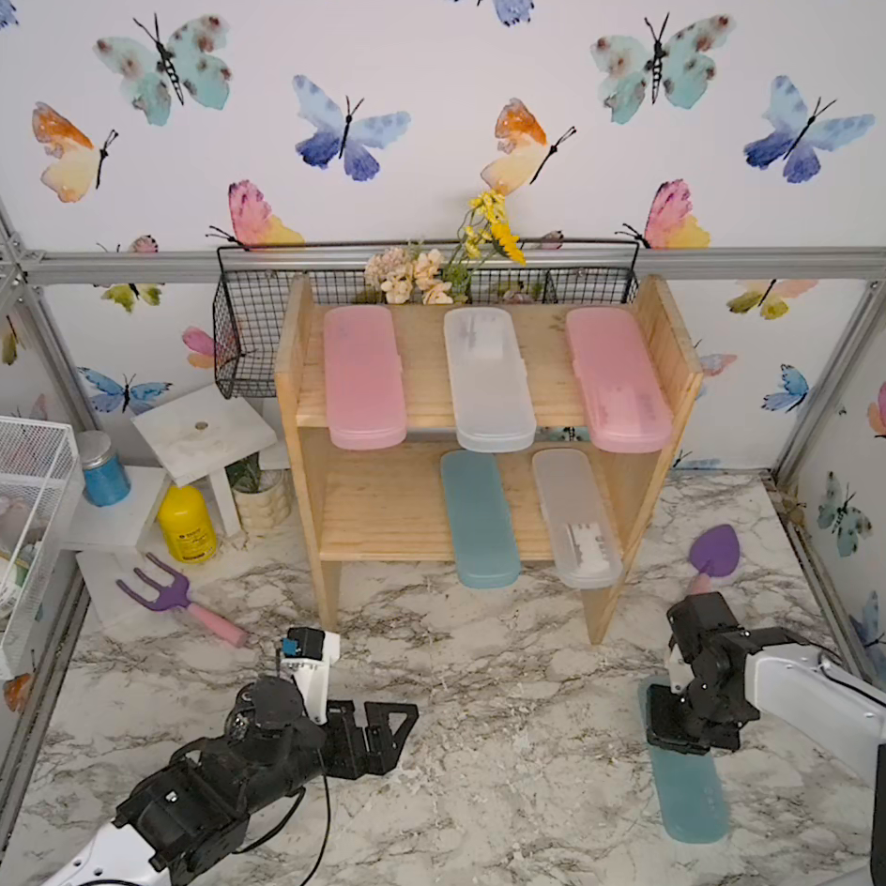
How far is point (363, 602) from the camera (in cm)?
107.1
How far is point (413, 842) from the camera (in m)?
0.85
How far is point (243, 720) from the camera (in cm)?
56.5
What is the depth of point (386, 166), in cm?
89.2
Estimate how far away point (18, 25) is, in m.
0.77
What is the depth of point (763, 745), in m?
0.92
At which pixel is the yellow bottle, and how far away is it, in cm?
(186, 528), 103.5 cm
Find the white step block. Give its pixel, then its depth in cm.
(103, 539), 96.7 cm
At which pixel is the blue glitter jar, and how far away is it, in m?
(106, 480), 0.962 m
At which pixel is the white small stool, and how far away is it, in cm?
(201, 434), 97.3 cm
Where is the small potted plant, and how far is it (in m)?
(262, 496), 1.093 m
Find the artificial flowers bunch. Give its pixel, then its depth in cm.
(401, 276), 83.9 cm
